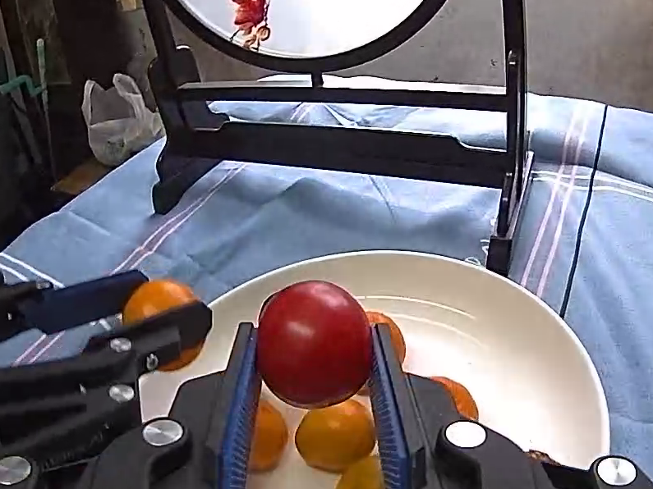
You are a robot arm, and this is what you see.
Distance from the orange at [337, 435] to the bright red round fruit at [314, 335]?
~0.142 m
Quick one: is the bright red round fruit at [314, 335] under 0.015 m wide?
no
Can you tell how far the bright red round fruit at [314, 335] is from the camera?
~0.108 m
